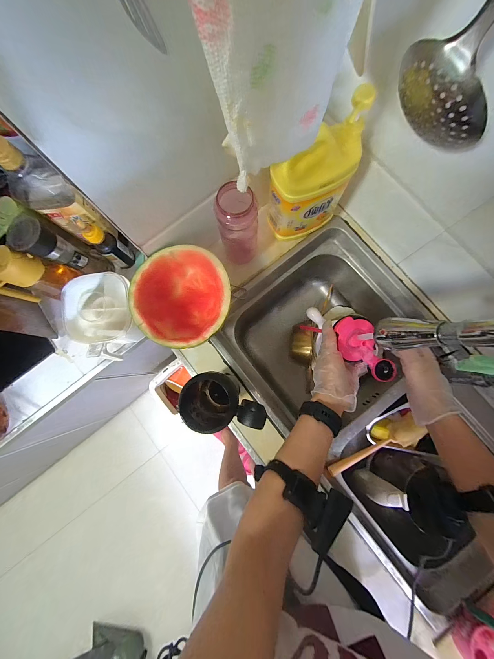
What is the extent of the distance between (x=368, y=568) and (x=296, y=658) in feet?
1.32

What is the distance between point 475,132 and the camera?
0.27 meters

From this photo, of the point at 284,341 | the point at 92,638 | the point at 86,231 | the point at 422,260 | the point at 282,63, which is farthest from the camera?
the point at 92,638

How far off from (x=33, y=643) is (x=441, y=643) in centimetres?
202.1

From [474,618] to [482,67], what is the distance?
848mm

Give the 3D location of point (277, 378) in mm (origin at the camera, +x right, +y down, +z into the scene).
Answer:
(91, 149, 731)

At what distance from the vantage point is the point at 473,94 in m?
0.24

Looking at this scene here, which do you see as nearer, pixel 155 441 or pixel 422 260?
pixel 422 260

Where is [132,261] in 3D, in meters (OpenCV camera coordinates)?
(-0.268, -0.159, 0.569)

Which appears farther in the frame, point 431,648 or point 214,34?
point 431,648

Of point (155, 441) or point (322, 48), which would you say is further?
point (155, 441)

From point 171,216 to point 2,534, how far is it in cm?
201.7

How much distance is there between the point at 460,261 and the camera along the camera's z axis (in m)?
0.43

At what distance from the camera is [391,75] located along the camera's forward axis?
0.34m

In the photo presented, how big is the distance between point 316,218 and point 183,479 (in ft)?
4.36

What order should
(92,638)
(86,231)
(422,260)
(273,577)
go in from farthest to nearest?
(92,638) > (422,260) > (86,231) > (273,577)

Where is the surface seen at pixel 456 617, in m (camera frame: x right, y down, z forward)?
(0.392, 0.540, 0.453)

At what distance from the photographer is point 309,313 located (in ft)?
2.19

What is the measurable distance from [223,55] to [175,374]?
3.003ft

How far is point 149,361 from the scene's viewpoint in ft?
2.90

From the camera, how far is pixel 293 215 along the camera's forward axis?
459 millimetres

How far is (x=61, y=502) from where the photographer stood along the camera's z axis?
147.5cm

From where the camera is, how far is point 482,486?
29.4 cm
